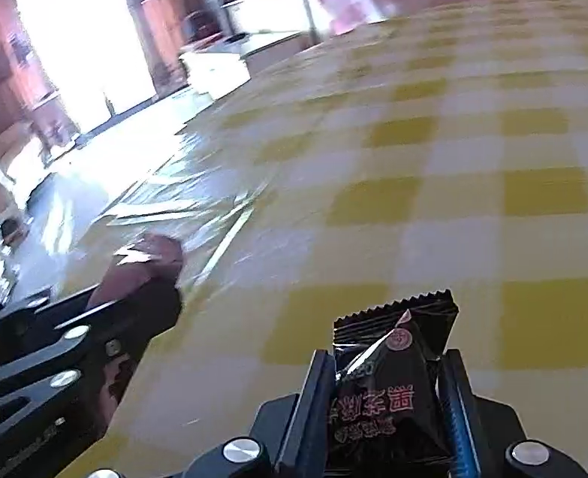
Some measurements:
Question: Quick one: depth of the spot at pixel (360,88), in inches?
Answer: 20.8

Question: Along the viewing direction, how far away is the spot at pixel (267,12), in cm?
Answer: 343.9

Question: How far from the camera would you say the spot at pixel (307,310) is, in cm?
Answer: 24.1

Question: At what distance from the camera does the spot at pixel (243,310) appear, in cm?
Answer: 25.9

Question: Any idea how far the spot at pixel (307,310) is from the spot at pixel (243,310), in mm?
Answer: 40

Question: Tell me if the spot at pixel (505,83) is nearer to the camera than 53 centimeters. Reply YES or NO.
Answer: YES

